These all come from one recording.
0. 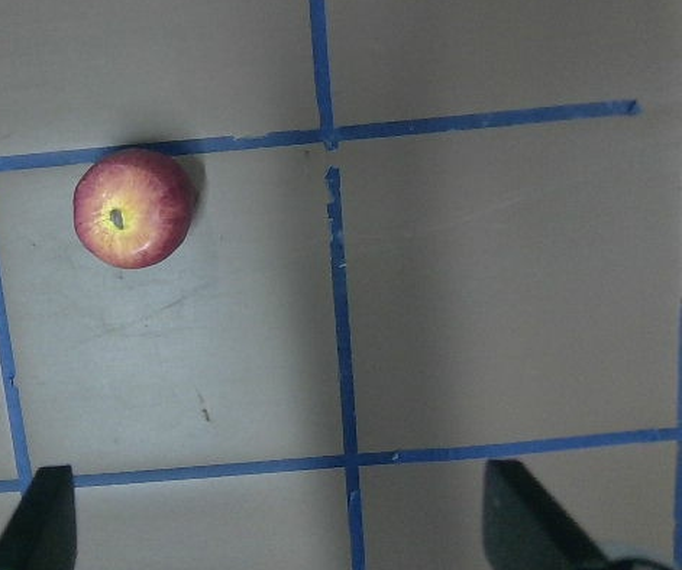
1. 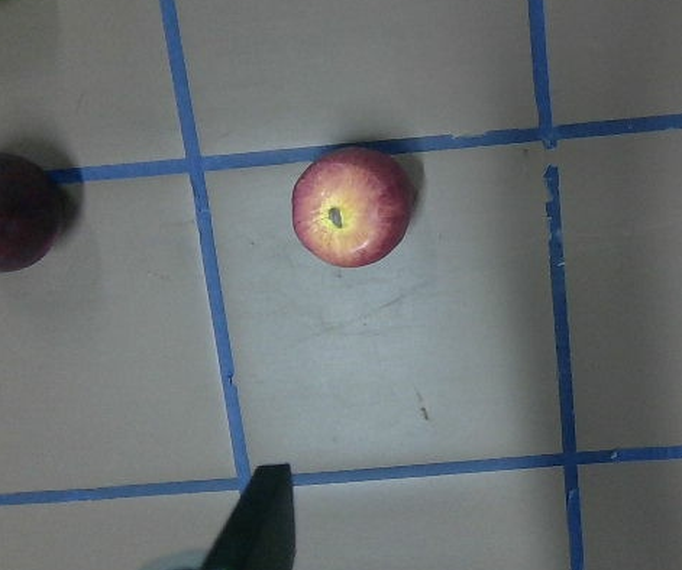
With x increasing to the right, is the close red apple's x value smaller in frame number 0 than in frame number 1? yes
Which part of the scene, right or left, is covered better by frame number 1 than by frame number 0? left
